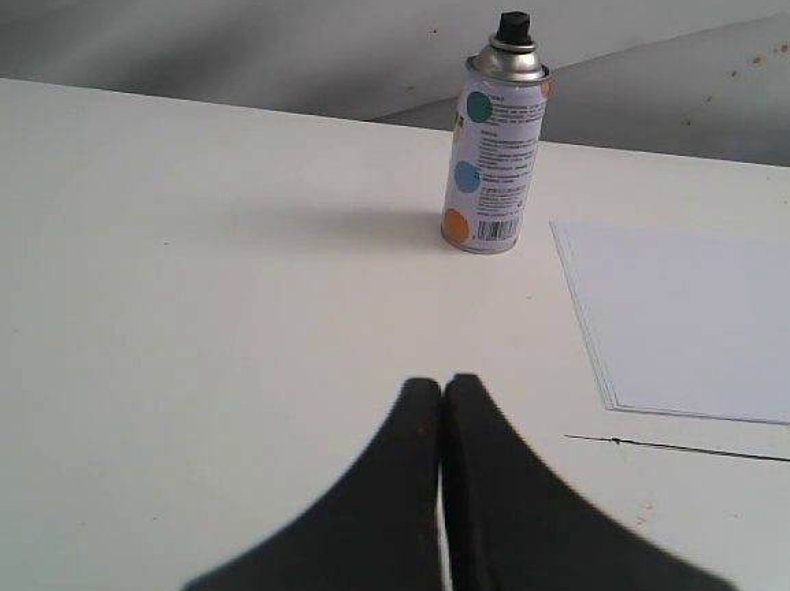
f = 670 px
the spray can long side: 169 millimeters.
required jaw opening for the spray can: 58 millimeters.
